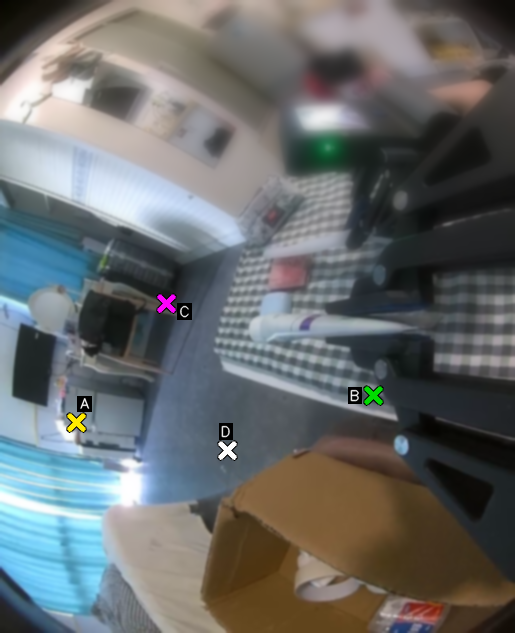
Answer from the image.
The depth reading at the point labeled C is 6.6 ft.
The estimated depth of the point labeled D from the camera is 3.6 ft.
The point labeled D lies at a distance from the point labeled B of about 3.5 ft.
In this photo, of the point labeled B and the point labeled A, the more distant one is the point labeled A.
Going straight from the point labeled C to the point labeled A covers 4.5 ft.
